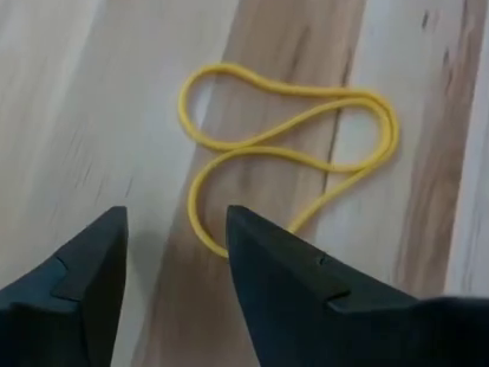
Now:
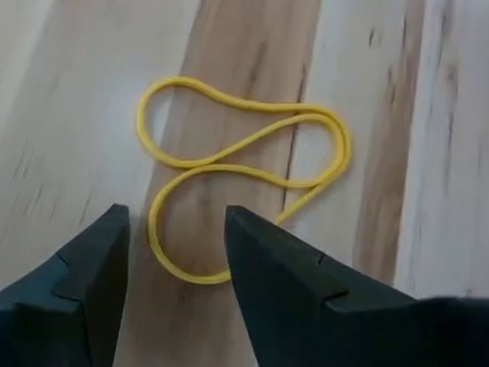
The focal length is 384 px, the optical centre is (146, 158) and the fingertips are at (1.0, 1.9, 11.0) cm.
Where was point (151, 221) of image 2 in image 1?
[190, 201]
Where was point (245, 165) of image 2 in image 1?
[285, 147]
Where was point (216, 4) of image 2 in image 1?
out of view
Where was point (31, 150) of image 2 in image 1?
[81, 134]
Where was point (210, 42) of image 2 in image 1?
[252, 30]
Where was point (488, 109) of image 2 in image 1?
out of view
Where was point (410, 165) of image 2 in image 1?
[468, 151]
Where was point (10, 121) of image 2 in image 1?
[64, 108]
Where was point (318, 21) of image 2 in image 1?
[365, 6]
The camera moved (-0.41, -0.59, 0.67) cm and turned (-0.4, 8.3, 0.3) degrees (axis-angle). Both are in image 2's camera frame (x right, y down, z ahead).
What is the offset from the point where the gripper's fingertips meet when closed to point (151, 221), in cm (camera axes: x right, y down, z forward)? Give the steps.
Same point in image 1: (190, 201)
Lens distortion: small
Without the rotation = (190, 201) rotated by (0.4, -8.3, -0.3) degrees = (134, 198)
Shift in y = 198 − 221 = -23 px
Pixels from centre = 198 − 158 = 40 px
Depth = (focal length × move down − pixels from centre × move ahead) / shift = (384 × (-0.59) − 40 × 0.67) / (-23) = (-226.56 − 26.8) / (-23) = -253.36 / (-23) = 11.0 cm
Right of the camera = (x − centre x) × depth / focal length = (151 − 146) × 11.0 / 384 = 0.1 cm
Down from the camera = (y − centre y) × depth / focal length = (221 − 158) × 11.0 / 384 = 1.8 cm
Offset = (right, down, depth) − fingertips = (0.1, 1.8, 11.0) − (1.0, 1.9, 11.0) = (-0.9, -0.1, 0.0) cm
Would closing now pinch that exact spot? yes
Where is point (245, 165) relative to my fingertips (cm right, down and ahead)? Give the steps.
Same point in image 1: (285, 147)
Lens distortion: small
Without the rotation = (285, 147) rotated by (0.4, -8.3, -0.3) degrees = (225, 144)
Shift in y = 144 − 165 = -21 px
Pixels from centre = 144 − 158 = -14 px
Depth = (focal length × move down − pixels from centre × move ahead) / shift = (384 × (-0.59) − (-14) × 0.67) / (-21) = (-226.56 − (-9.38)) / (-21) = -217.18 / (-21) = 10.3 cm
Right of the camera = (x − centre x) × depth / focal length = (245 − 146) × 10.3 / 384 = 2.7 cm
Down from the camera = (y − centre y) × depth / focal length = (165 − 158) × 10.3 / 384 = 0.2 cm
Offset = (right, down, depth) − fingertips = (2.7, 0.2, 10.3) − (1.0, 1.9, 11.0) = (1.7, -1.7, -0.7) cm
Would closing now pinch that exact spot? maybe
